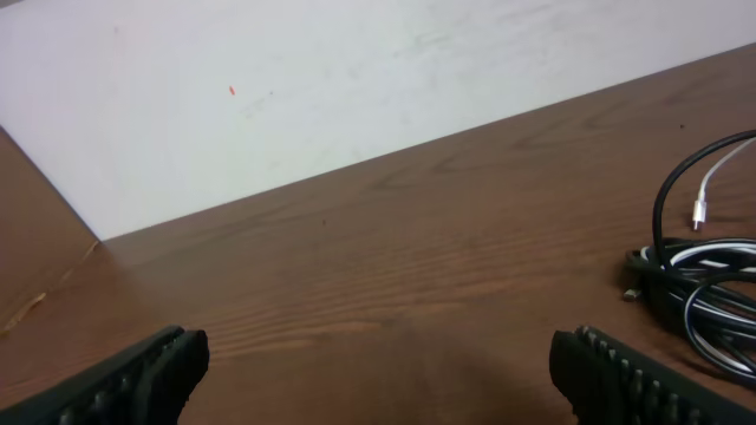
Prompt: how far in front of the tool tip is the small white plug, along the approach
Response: 21.1 centimetres

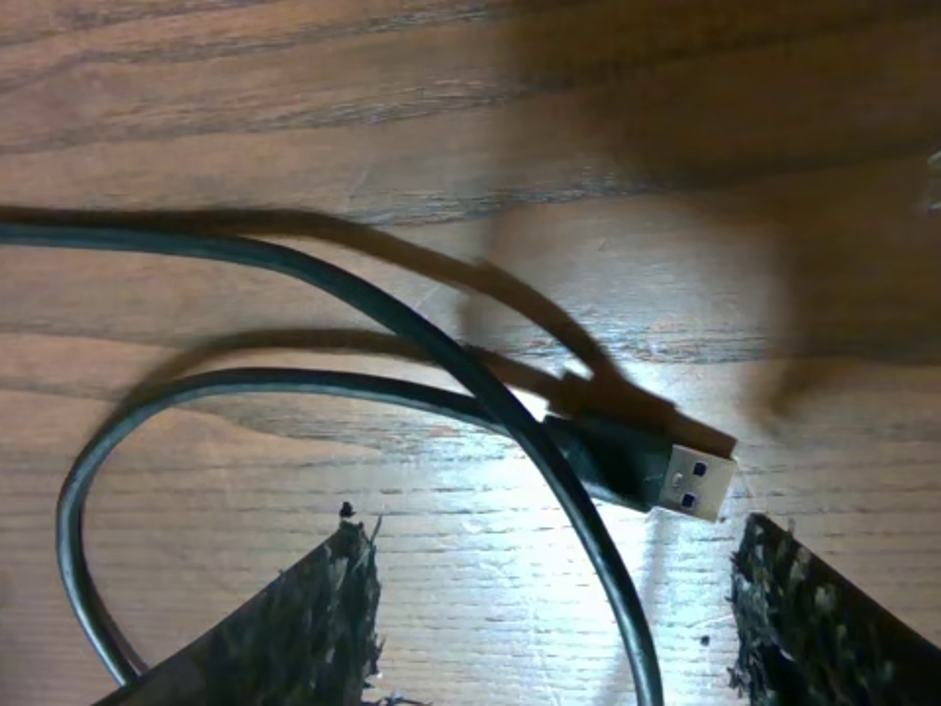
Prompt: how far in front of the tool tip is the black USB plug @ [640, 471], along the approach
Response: 2.2 centimetres

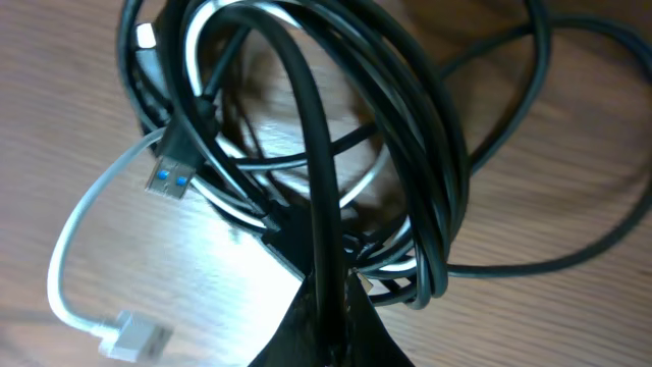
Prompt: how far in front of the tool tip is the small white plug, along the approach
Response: 6.6 centimetres

